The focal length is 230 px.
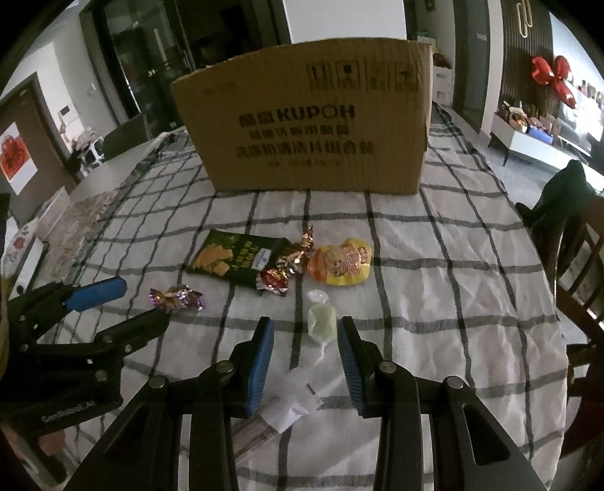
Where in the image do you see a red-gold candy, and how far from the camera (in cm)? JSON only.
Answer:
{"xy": [285, 266], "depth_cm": 16.9}

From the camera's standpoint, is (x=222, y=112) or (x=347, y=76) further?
(x=222, y=112)

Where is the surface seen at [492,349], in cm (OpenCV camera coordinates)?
(12.9, 6.1, 11.3)

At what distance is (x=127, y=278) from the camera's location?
0.209 meters

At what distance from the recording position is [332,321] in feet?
0.478

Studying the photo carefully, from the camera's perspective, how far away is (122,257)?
235 millimetres

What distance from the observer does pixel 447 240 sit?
0.174 m

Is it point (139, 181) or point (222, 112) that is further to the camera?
point (139, 181)

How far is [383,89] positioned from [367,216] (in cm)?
11.2

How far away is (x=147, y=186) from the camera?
34.1cm

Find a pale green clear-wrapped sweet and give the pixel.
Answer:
(321, 317)

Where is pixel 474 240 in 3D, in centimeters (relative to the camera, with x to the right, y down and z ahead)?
(15.1, -1.8, 16.8)

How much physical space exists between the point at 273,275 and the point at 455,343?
0.136 meters

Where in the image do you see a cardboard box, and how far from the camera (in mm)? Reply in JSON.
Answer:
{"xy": [313, 124], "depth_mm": 170}

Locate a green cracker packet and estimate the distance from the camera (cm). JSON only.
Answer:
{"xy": [236, 260], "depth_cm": 18.2}

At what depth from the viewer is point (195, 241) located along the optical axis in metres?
0.221

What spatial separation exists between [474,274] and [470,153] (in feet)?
0.712

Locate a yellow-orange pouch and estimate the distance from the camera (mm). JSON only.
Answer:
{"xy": [341, 262], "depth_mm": 161}

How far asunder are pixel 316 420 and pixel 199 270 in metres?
0.150

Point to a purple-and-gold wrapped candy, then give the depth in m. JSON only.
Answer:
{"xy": [177, 296], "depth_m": 0.164}

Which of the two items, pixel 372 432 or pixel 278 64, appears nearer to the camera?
pixel 372 432

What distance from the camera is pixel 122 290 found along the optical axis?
149mm

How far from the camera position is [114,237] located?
0.268m
